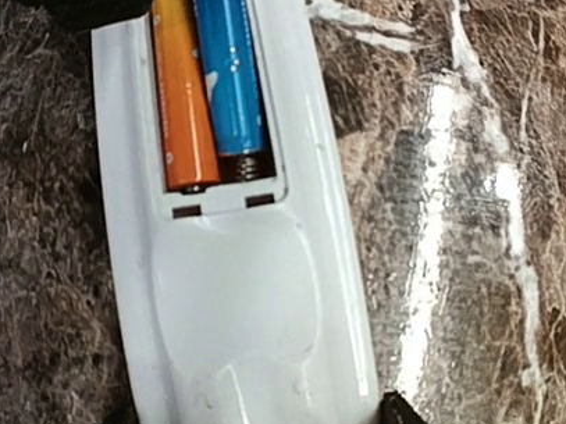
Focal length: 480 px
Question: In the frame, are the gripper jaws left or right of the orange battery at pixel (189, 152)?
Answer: right

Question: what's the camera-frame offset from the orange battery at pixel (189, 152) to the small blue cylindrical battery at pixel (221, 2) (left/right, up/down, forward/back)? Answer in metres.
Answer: right 0.006 m, up 0.030 m, forward 0.002 m

